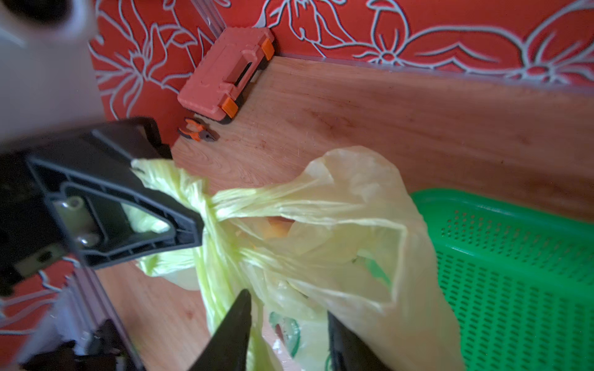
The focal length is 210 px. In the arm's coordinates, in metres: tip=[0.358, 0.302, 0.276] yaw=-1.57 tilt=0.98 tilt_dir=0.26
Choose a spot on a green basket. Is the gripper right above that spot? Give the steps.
Green basket: pixel (516, 255)
Where the gripper would land: (353, 295)
Gap right in the image ≈ 0.194 m
Gap up in the image ≈ 0.042 m
Image right, in the arm's axes = (cos(yaw), sin(yaw)) = (cos(-1.57), sin(-1.57)) = (0.001, -1.000)
Image up, in the arm's axes = (-sin(yaw), cos(yaw)) = (1.000, 0.001)
Move = gap right × image right + gap up × image up = 0.194 × (0.001, -1.000) + 0.042 × (1.000, 0.001) = (0.042, -0.194) m
Goal = tip + move = (0.358, 0.302) + (0.042, -0.194) = (0.400, 0.108) m
Distance to move = √(0.042² + (-0.194)²) = 0.198 m
Lined up (within 0.02 m)? 0.198 ≥ 0.02, so no
